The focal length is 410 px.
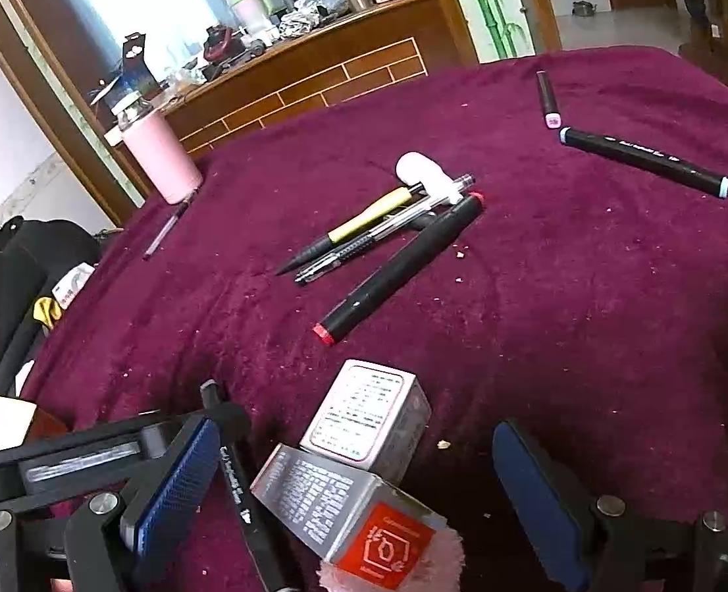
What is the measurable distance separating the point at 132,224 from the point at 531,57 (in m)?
0.652

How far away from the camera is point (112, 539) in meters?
0.059

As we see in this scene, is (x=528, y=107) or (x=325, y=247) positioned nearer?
(x=325, y=247)

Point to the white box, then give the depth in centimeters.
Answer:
[368, 416], 15.7 centimeters

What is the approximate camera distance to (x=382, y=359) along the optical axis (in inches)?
8.54

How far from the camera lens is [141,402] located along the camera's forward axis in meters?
0.271

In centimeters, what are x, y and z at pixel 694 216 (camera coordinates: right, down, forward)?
(21.1, -5.3, 19.0)

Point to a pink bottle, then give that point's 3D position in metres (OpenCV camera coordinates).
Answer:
[160, 156], at (-0.288, -0.202, 0.500)

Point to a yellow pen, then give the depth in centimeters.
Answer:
(355, 228), 29.4 centimeters

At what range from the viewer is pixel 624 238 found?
20.5cm

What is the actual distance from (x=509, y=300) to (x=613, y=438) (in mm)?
96

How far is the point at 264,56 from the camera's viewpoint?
3.092 feet

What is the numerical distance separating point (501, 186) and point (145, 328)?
334 mm

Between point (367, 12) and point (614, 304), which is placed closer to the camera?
point (614, 304)

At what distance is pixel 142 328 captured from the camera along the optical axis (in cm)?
34.3

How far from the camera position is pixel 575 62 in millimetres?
397

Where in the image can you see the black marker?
[246, 488]

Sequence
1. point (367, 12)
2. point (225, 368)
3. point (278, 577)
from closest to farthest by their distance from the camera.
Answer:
point (278, 577) < point (225, 368) < point (367, 12)

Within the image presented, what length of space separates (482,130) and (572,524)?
364 mm

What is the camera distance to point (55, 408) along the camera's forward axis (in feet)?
1.040

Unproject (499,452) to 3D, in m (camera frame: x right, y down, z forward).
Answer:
(0.039, 0.044, 0.104)
